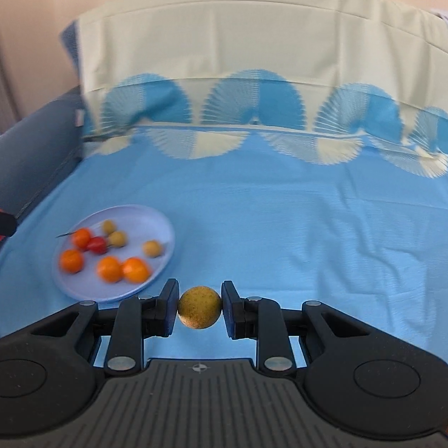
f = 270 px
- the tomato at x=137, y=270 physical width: 3.9cm
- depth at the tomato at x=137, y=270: 35.0cm
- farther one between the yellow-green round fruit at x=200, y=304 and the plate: the plate
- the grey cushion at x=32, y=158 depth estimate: 50.1cm
